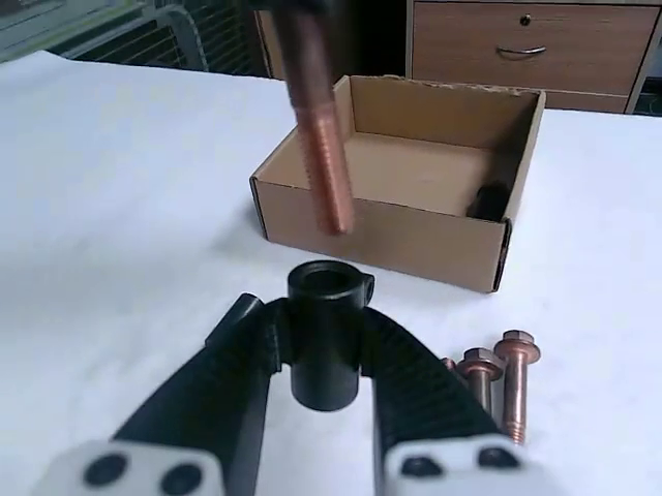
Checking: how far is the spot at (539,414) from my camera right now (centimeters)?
The spot at (539,414) sits about 21.3 cm away.

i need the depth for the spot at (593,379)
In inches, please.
Depth: 8.8 in.

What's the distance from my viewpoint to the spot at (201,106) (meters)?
Around 0.493 m.

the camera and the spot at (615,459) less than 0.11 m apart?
no

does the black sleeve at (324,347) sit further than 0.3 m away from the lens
no

